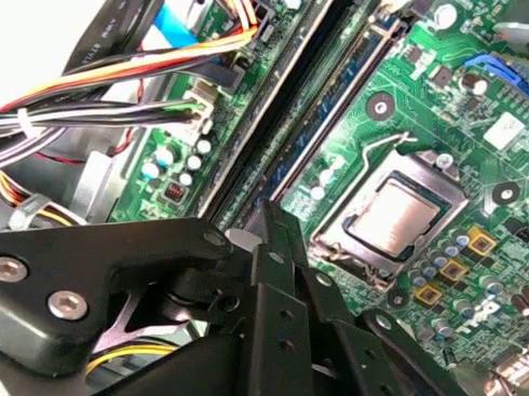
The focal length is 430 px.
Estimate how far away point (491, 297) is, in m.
0.230
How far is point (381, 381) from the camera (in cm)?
8.9
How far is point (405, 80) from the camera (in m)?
0.174
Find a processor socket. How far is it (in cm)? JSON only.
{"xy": [389, 215], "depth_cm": 20.1}
